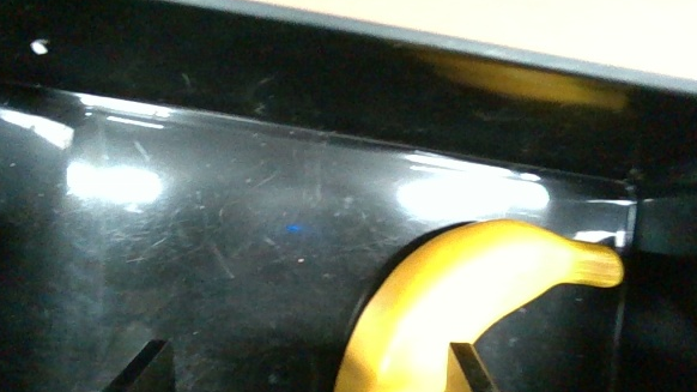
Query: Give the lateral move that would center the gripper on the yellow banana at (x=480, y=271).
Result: right: 6.3cm
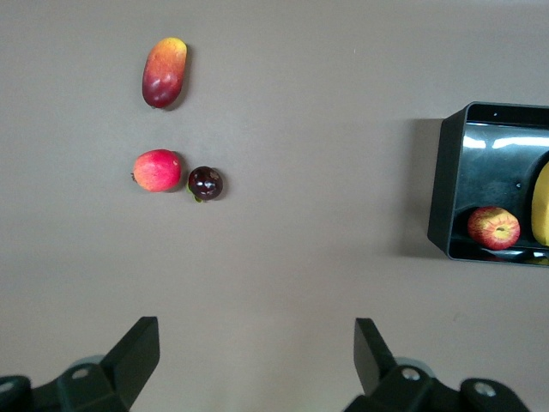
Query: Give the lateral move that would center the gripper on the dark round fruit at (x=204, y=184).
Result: left: 11.4cm
